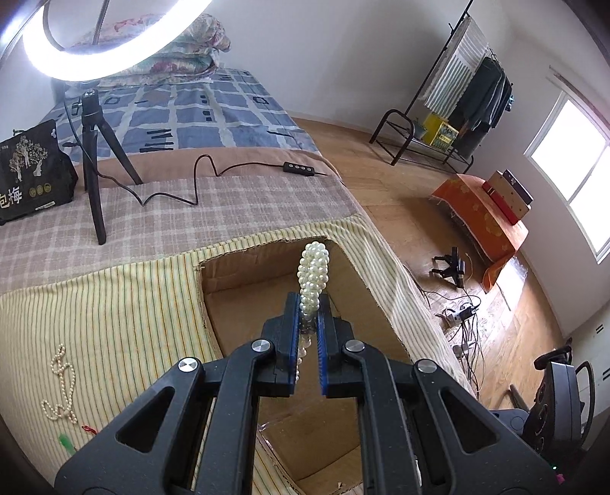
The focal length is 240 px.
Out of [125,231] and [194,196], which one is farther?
[194,196]

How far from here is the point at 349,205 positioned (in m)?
0.46

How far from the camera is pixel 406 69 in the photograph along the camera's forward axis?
1.47 m

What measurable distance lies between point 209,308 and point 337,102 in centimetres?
182.3

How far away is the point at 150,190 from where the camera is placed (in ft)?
1.03

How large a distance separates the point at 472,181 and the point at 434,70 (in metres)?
0.87

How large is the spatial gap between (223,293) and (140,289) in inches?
4.08

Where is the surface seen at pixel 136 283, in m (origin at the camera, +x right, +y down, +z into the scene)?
(-0.198, 0.051, 0.220)

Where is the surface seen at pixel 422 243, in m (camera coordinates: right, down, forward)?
(0.604, 0.019, 1.107)

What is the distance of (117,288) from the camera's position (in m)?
0.21

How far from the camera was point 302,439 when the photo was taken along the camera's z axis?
176mm

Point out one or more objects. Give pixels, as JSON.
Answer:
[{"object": "tripod", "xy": [93, 160]}, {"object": "black snack bag", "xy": [32, 171]}, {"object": "thick pearl rope necklace", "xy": [313, 274]}]

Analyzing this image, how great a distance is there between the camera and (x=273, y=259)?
0.882 ft

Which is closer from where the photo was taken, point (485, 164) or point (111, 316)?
point (111, 316)

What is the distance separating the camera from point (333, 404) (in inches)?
8.29

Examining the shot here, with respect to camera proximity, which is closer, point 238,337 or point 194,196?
point 238,337

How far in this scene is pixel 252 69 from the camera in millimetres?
1162

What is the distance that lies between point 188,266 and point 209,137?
0.37 meters
